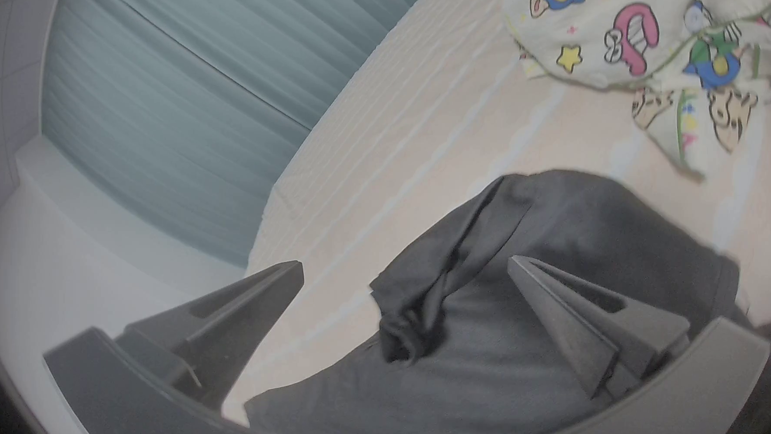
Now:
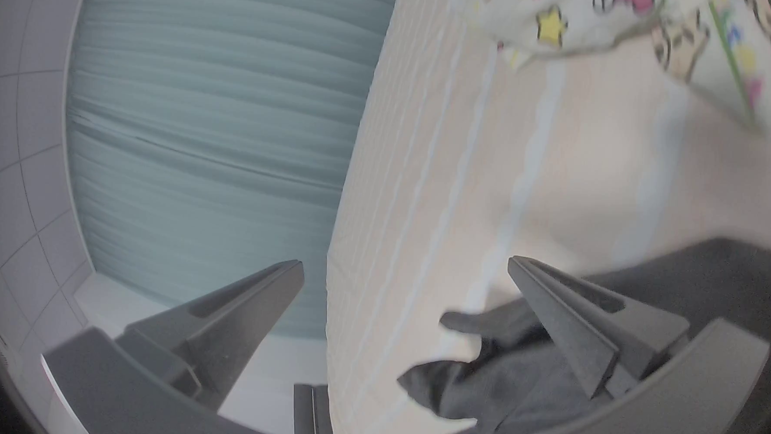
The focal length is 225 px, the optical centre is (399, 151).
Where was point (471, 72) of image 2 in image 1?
[488, 67]
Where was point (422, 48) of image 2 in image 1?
[448, 31]
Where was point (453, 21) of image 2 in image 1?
[489, 21]
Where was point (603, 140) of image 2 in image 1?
[573, 146]
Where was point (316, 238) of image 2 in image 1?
[266, 168]
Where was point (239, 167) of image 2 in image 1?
[218, 71]
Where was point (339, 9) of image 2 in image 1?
out of view
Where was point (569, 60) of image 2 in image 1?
[571, 86]
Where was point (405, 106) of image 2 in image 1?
[412, 73]
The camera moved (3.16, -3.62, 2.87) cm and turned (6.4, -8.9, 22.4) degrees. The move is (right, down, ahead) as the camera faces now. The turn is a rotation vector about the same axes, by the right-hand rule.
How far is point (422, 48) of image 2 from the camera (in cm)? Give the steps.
Match in image 1: (448, 31)
Lens distortion: too large to triangulate
Depth by eye ≈ 41.6 cm
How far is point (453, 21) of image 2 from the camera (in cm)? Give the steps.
Match in image 1: (489, 21)
Lens distortion: too large to triangulate
Depth by eye ≈ 30.3 cm
